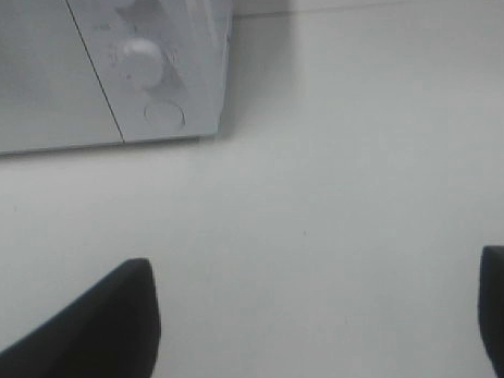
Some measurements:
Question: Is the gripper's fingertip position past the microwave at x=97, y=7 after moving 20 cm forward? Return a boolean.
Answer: False

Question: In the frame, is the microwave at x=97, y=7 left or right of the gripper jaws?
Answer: Left

